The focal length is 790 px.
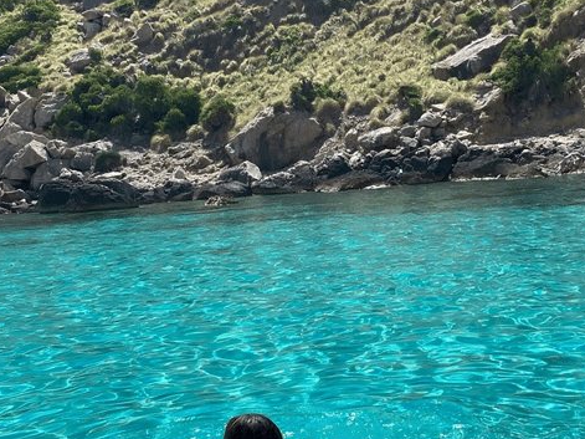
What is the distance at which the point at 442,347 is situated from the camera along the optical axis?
8.20m

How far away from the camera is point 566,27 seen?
4258 centimetres

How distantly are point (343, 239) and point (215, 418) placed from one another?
11748 millimetres

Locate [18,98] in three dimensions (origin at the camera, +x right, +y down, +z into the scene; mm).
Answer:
(-16473, -7238, 48885)

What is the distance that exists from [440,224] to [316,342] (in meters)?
11.1

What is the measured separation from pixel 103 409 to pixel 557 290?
6.19 m

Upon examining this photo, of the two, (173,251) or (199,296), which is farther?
(173,251)

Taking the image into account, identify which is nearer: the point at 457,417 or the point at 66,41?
the point at 457,417

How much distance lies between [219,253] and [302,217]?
25.0ft

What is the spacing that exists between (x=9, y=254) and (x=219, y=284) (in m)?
9.21

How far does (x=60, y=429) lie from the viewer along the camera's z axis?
266 inches

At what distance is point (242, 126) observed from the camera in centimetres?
4566

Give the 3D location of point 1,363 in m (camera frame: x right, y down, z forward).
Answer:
(-3.26, 1.62, 9.09)

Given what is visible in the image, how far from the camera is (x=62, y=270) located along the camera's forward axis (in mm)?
16632

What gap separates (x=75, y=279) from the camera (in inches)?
600

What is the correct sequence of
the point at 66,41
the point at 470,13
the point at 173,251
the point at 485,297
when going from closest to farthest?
the point at 485,297, the point at 173,251, the point at 470,13, the point at 66,41

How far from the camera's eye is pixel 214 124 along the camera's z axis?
1847 inches

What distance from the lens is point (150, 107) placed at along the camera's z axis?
48.4 m

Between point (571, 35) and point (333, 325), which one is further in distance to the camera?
point (571, 35)

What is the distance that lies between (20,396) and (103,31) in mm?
54741

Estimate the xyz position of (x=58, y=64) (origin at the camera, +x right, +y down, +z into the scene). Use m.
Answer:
(-15.63, -10.41, 54.40)

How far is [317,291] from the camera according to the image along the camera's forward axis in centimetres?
1194

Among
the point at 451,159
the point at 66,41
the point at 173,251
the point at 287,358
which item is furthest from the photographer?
the point at 66,41
